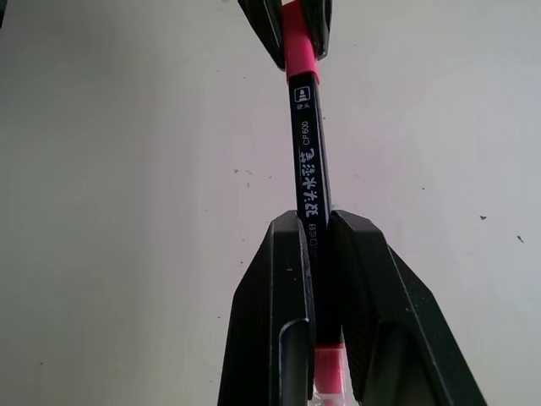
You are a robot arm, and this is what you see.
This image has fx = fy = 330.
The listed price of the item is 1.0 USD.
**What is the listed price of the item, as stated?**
1.0 USD

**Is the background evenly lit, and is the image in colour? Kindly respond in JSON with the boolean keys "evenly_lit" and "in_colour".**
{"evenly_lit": false, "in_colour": true}

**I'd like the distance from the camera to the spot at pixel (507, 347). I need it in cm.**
15 cm

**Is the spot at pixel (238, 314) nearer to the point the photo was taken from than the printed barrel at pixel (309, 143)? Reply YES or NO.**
YES

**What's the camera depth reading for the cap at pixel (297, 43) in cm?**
11 cm

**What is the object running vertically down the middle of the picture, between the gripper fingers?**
A pen or marker

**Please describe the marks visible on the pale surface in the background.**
The pale surface bears a scattering of small dark specks.

